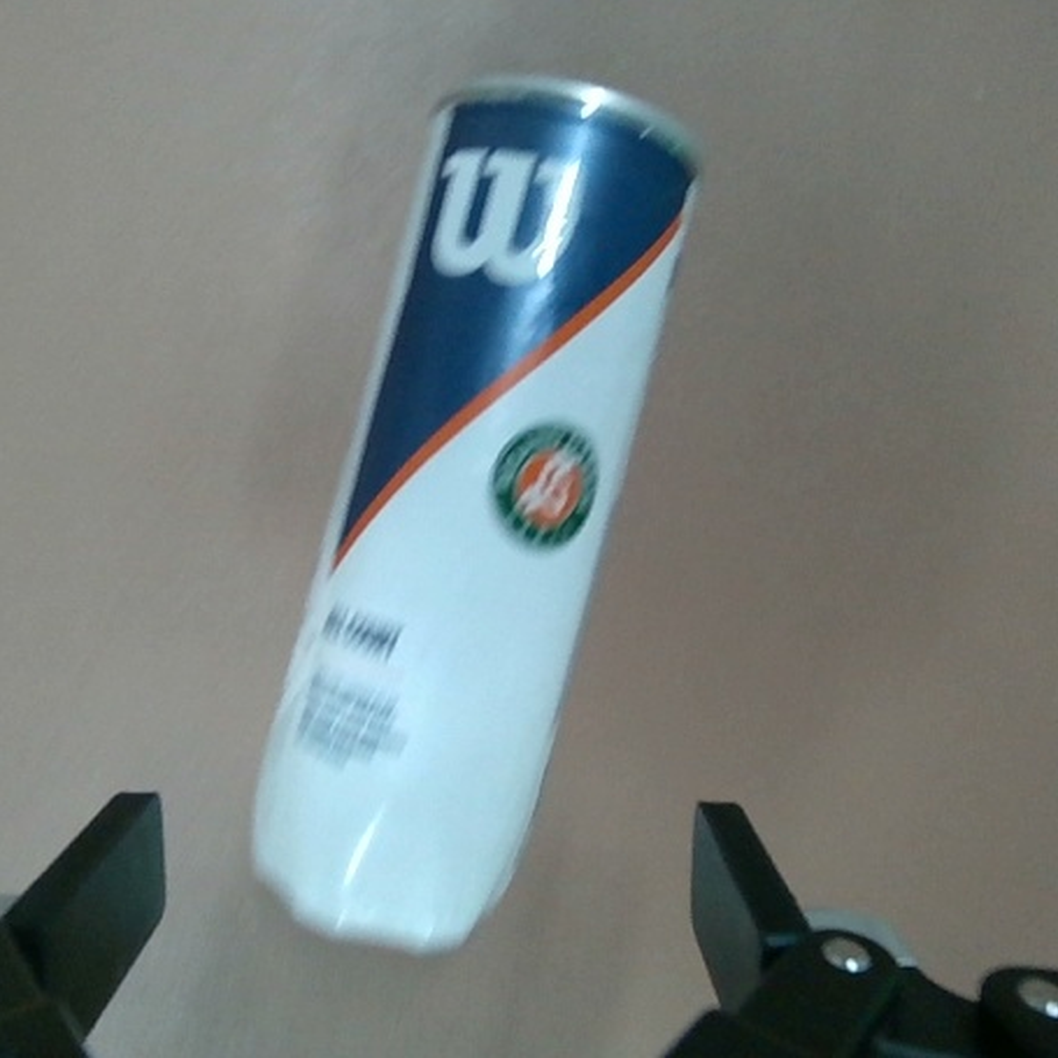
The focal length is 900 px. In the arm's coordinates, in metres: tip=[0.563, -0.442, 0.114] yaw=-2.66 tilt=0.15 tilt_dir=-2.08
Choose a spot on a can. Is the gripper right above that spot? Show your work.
Can: at (415, 726)
Going straight down, the gripper lands at: (417, 777)
Gap right in the picture ≈ -0.001 m
Gap up in the picture ≈ 0.012 m
Picture right, in the arm's axes = (cos(yaw), sin(yaw)) = (cos(-2.66), sin(-2.66)) = (-0.886, -0.463)
Picture up, in the arm's axes = (-sin(yaw), cos(yaw)) = (0.463, -0.886)
Move = gap right × picture right + gap up × picture up = -0.001 × (-0.886, -0.463) + 0.012 × (0.463, -0.886) = (0.006, -0.010) m
New position = tip + move = (0.563, -0.442) + (0.006, -0.010) = (0.569, -0.452) m
Length of the move = √(0.006² + (-0.010)²) = 0.012 m
Lined up (within 0.02 m)? 0.012 < 0.02, so yes
